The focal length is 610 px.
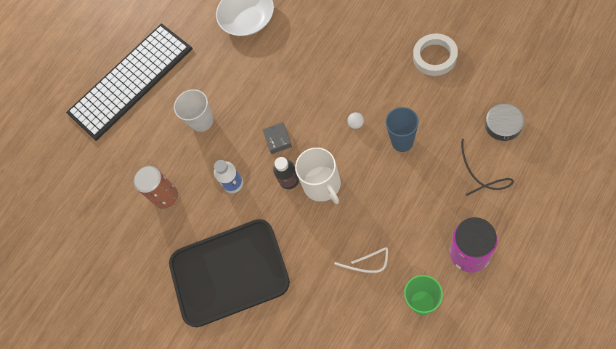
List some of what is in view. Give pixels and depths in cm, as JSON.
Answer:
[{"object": "bowl", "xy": [244, 16], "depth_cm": 167.4}, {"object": "bottle", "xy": [285, 173], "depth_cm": 138.9}, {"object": "jar", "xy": [473, 244], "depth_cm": 120.8}]

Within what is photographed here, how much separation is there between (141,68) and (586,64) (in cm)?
113.8

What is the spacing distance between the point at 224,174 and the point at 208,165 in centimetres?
13.7

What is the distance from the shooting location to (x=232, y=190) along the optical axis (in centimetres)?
146.6

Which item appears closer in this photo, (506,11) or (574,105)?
(574,105)

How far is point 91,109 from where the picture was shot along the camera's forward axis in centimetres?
161.9

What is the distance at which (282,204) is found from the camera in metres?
1.449

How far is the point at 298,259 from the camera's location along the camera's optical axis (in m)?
1.392

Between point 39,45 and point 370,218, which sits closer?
point 370,218

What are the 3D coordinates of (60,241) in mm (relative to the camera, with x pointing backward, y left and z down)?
(-1503, 612, 166)

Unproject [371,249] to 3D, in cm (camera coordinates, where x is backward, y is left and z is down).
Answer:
(-137.3, -14.4, 17.0)

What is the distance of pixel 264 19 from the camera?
1.653m

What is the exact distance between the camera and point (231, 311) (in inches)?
53.36

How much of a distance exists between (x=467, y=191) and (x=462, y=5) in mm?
518

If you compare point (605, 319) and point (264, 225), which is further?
point (264, 225)

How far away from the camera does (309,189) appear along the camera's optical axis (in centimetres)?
137.5

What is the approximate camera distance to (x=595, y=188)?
4.422ft

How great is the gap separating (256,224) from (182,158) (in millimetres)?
271
